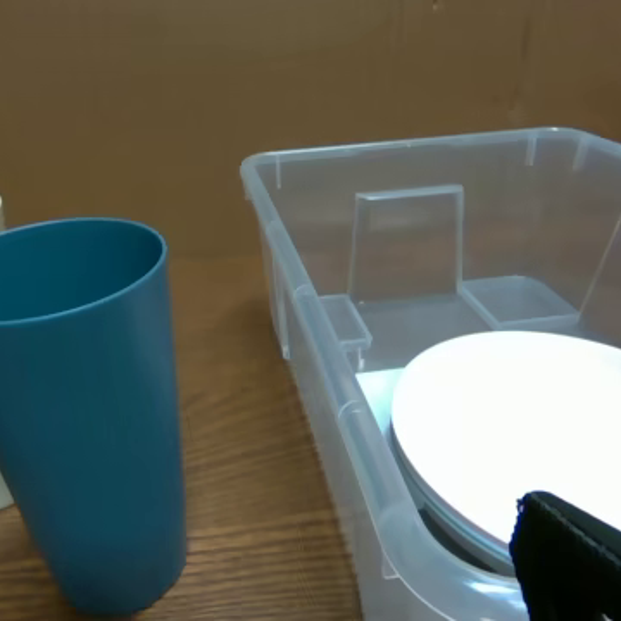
Q1. Seen from the wrist camera, should the robot steer its gripper left or right to retreat from the dark cup at x=106, y=476?
A1. right

Q2. From the camera's view, which side of the dark cup at x=106, y=476, right or left, is farther from the gripper?
A2. left

